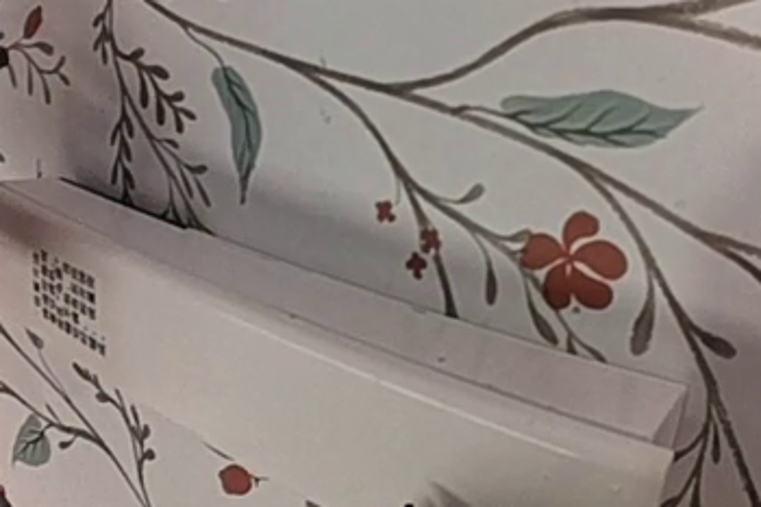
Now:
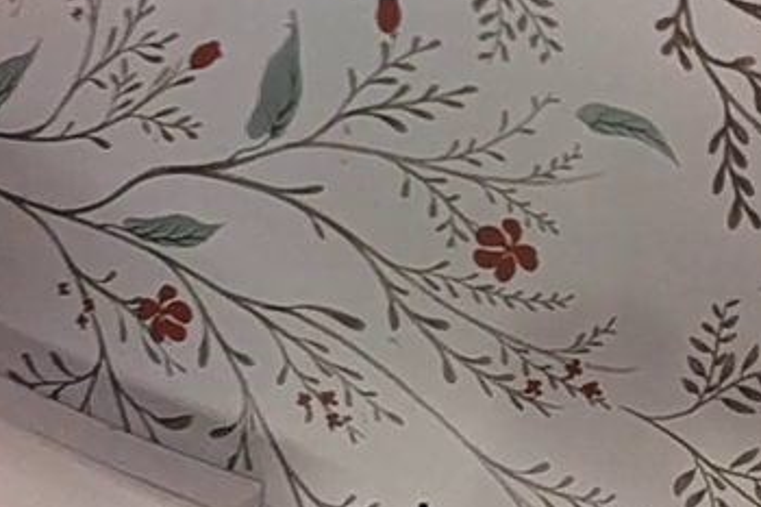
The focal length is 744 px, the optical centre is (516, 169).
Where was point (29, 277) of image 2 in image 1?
[326, 191]
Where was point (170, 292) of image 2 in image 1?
[587, 225]
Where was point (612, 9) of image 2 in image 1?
out of view
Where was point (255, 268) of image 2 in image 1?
[755, 189]
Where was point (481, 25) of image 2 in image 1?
out of view
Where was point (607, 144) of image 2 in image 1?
out of view
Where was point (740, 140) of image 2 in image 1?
out of view
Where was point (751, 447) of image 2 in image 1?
out of view
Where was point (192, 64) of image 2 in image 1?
out of view
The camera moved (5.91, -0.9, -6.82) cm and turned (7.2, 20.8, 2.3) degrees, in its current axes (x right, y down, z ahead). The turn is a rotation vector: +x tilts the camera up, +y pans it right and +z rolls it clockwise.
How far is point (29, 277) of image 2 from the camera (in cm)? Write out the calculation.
In image 1: (326, 191)
Lens distortion: too large to triangulate
Depth ≈ 17.5 cm
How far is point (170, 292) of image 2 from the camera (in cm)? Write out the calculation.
In image 1: (587, 225)
Lens distortion: too large to triangulate
Depth ≈ 17.1 cm
